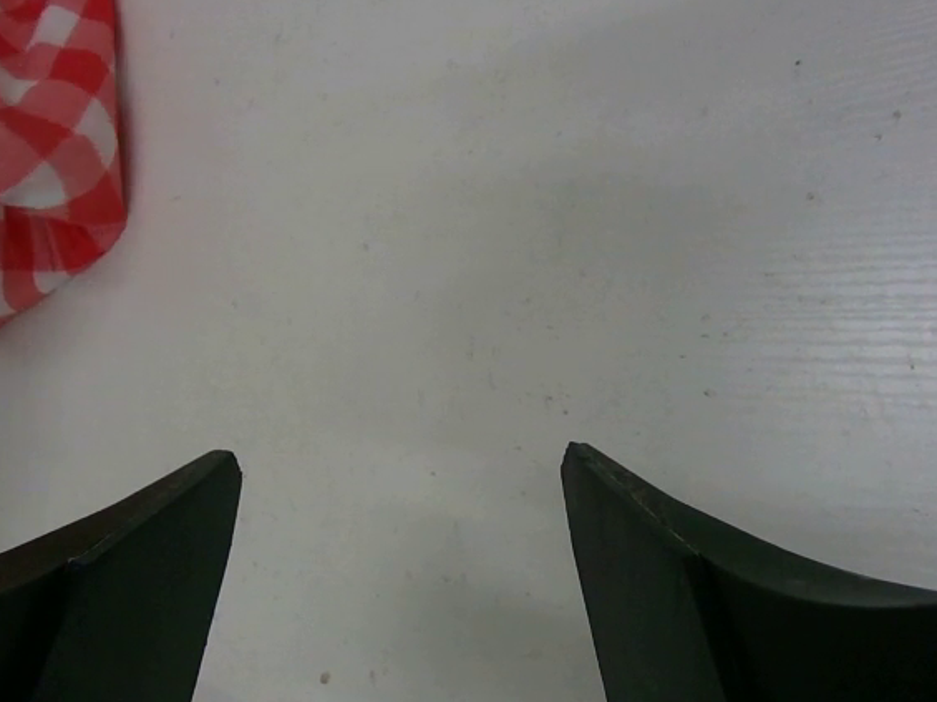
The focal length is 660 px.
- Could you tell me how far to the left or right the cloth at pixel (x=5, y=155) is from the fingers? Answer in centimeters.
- Close to 22.0 cm to the left.
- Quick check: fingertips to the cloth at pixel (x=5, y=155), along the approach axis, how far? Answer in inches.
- 9.4 in.
